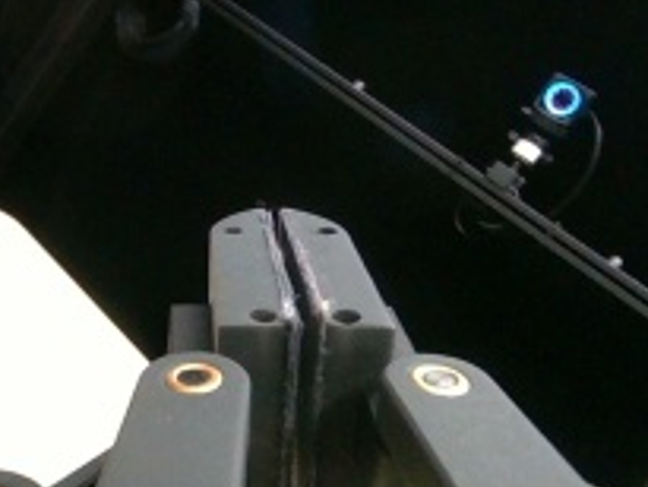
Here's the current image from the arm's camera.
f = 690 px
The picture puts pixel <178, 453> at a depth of 0.06 m.
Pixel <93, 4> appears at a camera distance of 1.54 m.
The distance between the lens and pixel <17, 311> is 0.52 m.
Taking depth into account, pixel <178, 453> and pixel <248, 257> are 0.04 m apart.
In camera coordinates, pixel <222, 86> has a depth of 1.54 m.
